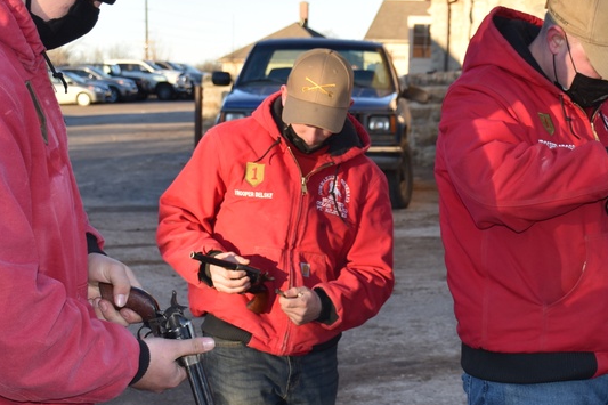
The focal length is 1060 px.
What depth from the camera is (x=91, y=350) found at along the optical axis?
2.00m

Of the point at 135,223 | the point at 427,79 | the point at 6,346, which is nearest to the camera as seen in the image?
the point at 6,346

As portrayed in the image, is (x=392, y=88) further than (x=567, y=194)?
Yes

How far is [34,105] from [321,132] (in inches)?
64.4

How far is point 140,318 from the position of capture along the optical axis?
104 inches

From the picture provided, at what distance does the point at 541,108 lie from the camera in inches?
116

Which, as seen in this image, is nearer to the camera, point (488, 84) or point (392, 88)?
point (488, 84)

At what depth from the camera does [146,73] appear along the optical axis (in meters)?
50.9

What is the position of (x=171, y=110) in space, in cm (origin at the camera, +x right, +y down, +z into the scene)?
(-471, -330, 3818)

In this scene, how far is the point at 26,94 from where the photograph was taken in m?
2.01

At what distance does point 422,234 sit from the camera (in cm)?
1111

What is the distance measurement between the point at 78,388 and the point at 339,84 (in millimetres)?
1778

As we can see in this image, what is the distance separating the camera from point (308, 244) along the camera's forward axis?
357 cm

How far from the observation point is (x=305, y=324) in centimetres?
342

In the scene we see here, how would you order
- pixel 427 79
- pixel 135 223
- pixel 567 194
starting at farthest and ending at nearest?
pixel 427 79, pixel 135 223, pixel 567 194

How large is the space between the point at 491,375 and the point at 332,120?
1.05 m

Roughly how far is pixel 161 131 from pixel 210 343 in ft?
78.2

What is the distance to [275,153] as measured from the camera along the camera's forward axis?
11.8ft

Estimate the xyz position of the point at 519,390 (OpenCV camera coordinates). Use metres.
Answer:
(0.58, 0.51, 2.88)

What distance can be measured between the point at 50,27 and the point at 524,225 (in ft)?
4.25

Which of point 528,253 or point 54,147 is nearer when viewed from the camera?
point 54,147

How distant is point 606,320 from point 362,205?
1.12m

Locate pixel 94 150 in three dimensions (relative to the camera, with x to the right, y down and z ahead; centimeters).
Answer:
(-405, -102, 2085)
